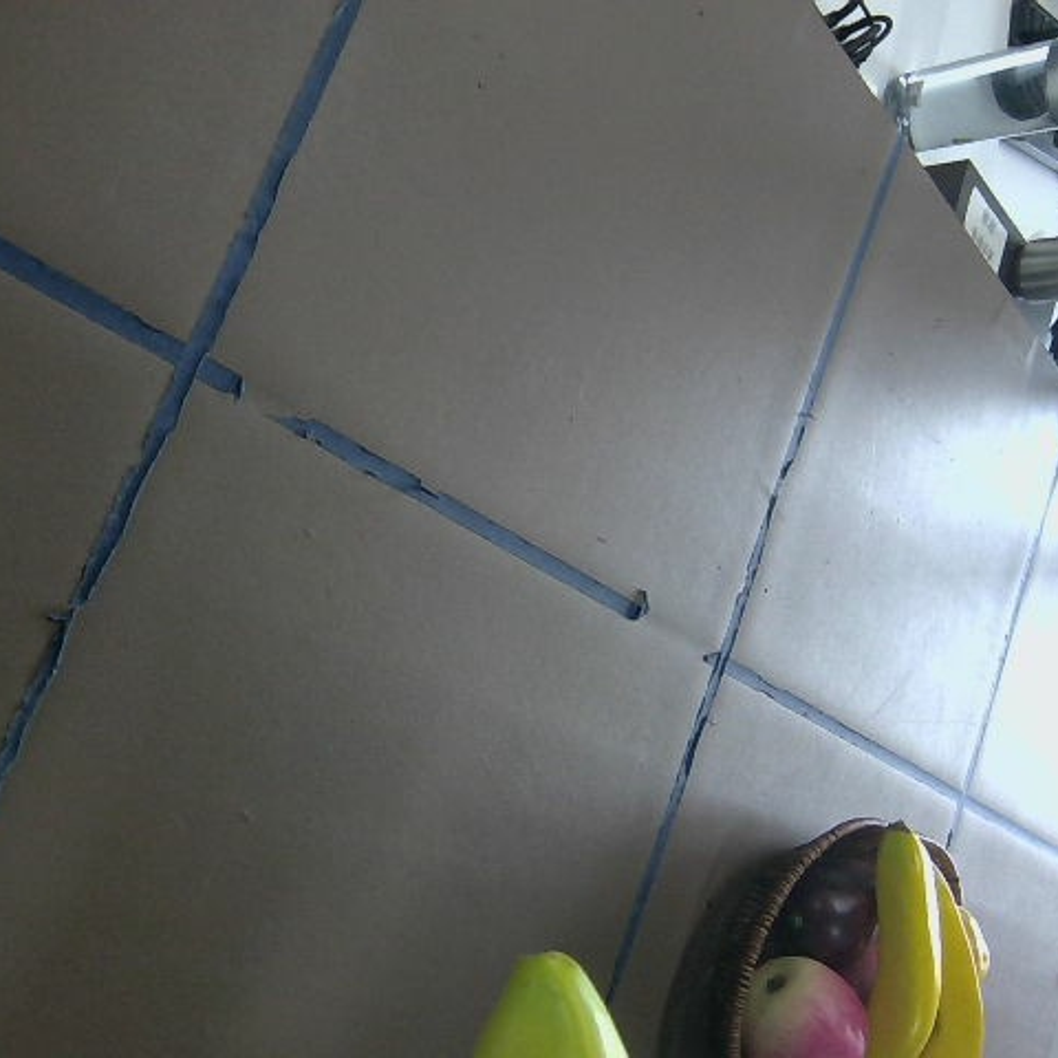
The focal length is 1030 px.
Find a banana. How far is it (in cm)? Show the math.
Location: (902, 1008)
Opposite edges: (880, 939), (940, 942)
Size in the image = sqrt((940 - 880)^2 + (942 - 939)^2) = 60 px
True size ≈ 3.7 cm
Depth = focal length * true size / size in the image = 1030 * 3.7 / 60 = 63.5 cm
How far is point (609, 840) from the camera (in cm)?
59.6
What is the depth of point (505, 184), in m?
0.497
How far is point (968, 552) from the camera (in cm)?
85.8
